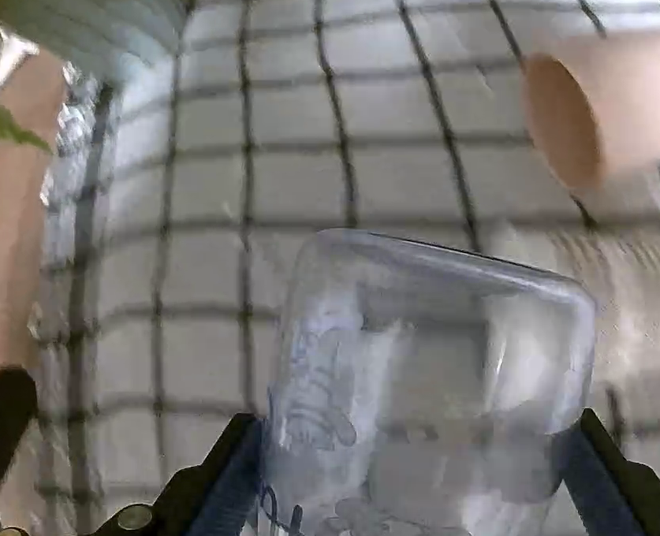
Operator: Roughly how far is point (x=415, y=24) from the checked cloth at (x=327, y=192) in the actual scene? In meters, please. Format: JSON
Robot: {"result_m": 0.133}
Operator: Figure out the depth difference between the checked cloth at (x=327, y=192) and the closer point (x=425, y=396)
In meters, please. Format: JSON
Robot: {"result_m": 0.179}
Operator: Point (x=425, y=396) and point (x=505, y=182): distance? In meters, please. Format: JSON
Robot: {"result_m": 0.180}
Operator: From where this photo was taken, how far away is point (x=476, y=64)? In meters, please. Format: JSON
Robot: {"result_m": 0.267}
